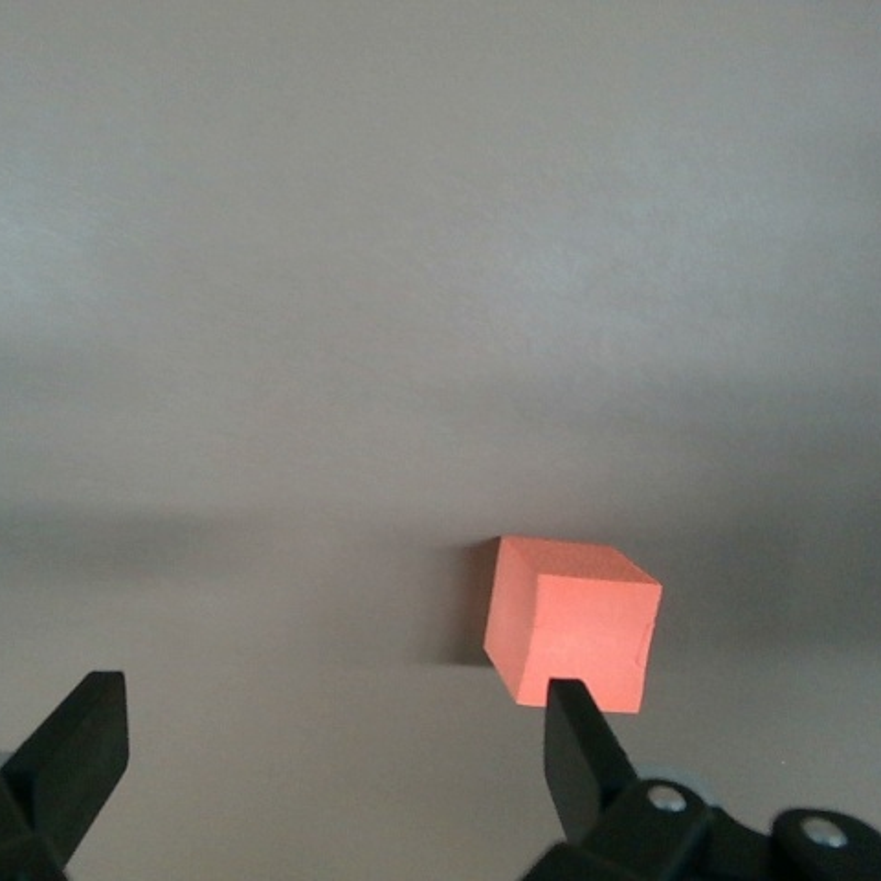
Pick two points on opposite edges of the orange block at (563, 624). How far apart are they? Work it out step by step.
Actual size: about 7.8 cm
Edge pixels: (488, 613), (650, 638)
Size in the image = sqrt((650 - 488)^2 + (638 - 613)^2) = 164 px
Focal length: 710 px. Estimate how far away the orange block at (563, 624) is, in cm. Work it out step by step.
Distance from the camera = focal length * actual size / size in the image = 710 * 7.8 / 164 = 33.8 cm
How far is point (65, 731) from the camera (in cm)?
12.3
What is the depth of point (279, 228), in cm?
32.8
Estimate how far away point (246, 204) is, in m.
0.325
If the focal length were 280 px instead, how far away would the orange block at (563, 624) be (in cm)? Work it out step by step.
Distance from the camera = focal length * actual size / size in the image = 280 * 7.8 / 164 = 13.3 cm
